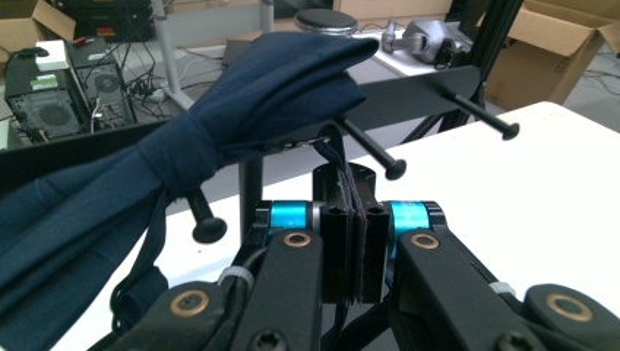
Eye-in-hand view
**I'm trying to tell which is farther from the camera, the navy blue cloth at pixel <242, 95> or the spot at <416, 25>. Tell me briefly.**
the spot at <416, 25>

**The spot at <389, 106> — depth? Use meters. Roughly is fine. Answer in a sentence.**
It's about 0.15 m away.

**Guess how far the spot at <420, 332> is from the lens. Use meters. Roughly is fine. Answer in a sentence.**
The spot at <420, 332> sits about 0.07 m away.

**Depth of the spot at <215, 119> from the viewer? Use meters. Roughly is fine. Answer in a sentence.**
It's roughly 0.09 m from the lens.

**In this picture, how far from the camera is the spot at <155, 240>? Use meters. Roughly is fine. Answer in a sentence.**
I'd estimate 0.09 m.

**how far the spot at <389, 106> from the navy blue cloth at pixel <242, 95>
Use meters. Roughly is fine. Answer in a sentence.**
I get 0.08 m.

